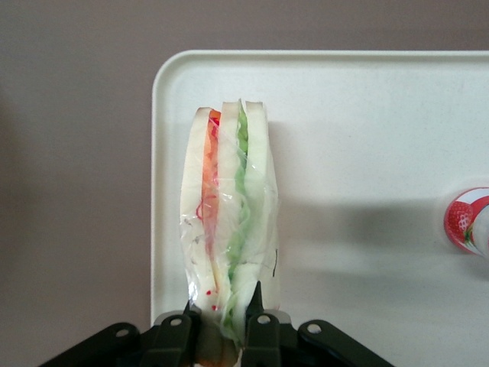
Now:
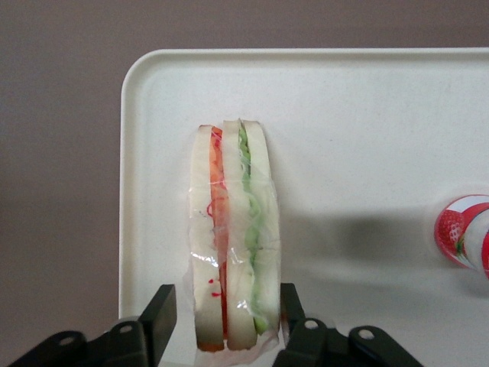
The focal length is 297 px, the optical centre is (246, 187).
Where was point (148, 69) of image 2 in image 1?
[177, 69]
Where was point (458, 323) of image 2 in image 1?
[463, 304]
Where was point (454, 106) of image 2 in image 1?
[466, 105]
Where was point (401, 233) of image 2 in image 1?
[413, 222]
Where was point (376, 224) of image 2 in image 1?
[390, 214]
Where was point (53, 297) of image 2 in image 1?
[88, 280]
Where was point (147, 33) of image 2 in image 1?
[175, 33]
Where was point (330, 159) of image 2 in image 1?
[348, 154]
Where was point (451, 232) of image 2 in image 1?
[460, 221]
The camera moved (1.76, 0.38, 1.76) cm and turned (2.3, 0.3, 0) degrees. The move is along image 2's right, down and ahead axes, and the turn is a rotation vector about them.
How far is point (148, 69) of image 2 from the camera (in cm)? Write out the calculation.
In image 1: (177, 69)
Lens distortion: small
Corrected for the turn = (177, 69) rotated by (-2.3, -0.3, 0) degrees = (176, 82)
Shift in x = 176 − 148 = 28 px
Pixels from centre = 176 − 246 = -70 px
Depth = (focal length × move right − pixels from centre × move ahead) ÷ shift = (297 × 1.76 − (-70) × 1.76) ÷ 28 = (522.72 − (-123.2)) ÷ 28 = 645.92 ÷ 28 = 23.1 cm
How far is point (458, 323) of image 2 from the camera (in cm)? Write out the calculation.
In image 1: (463, 304)
Lens distortion: small
Corrected for the turn = (463, 304) rotated by (-2.3, -0.3, 0) degrees = (464, 318)
Shift in x = 464 − 458 = 6 px, too small to triangulate
Depth ≈ 20.4 cm
